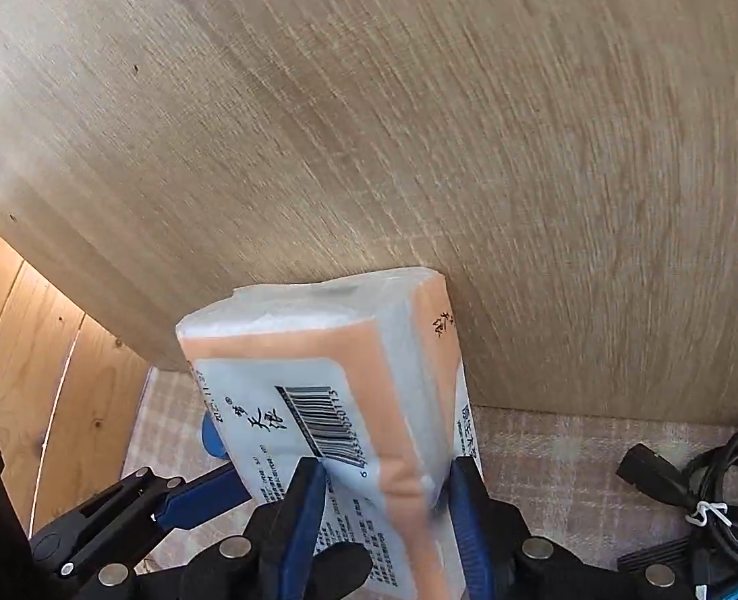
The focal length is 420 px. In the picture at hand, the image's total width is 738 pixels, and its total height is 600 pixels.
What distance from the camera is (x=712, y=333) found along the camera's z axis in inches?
3.28

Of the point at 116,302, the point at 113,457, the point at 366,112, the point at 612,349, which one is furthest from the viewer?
the point at 113,457

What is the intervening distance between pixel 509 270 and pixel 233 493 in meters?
0.14

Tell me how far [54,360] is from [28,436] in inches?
3.34

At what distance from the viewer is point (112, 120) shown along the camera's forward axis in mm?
96

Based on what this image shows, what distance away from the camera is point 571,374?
0.12 meters

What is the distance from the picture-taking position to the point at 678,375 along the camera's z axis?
10.2 cm

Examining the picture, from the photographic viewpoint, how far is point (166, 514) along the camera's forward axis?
0.465ft

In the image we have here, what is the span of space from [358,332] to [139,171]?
8.6 centimetres

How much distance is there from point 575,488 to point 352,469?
10.2cm

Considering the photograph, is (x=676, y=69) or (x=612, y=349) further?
(x=612, y=349)

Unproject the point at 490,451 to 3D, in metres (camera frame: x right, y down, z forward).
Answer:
(0.055, 0.067, 0.174)

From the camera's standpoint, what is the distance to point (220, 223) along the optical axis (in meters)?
0.12

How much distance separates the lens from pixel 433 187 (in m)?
0.09

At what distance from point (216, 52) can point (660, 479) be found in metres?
0.18

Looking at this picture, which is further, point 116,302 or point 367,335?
point 116,302

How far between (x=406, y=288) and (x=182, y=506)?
5.12 inches

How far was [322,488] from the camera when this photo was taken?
10.4cm

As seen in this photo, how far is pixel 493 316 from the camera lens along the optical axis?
0.12m

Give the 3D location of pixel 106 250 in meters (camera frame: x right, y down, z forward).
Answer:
(-0.118, -0.026, 0.161)

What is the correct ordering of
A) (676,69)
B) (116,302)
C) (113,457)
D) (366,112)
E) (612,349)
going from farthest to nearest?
(113,457) > (116,302) > (612,349) > (366,112) > (676,69)

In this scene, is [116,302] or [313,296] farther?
[116,302]

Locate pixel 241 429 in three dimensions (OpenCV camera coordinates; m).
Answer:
(-0.041, 0.041, 0.126)
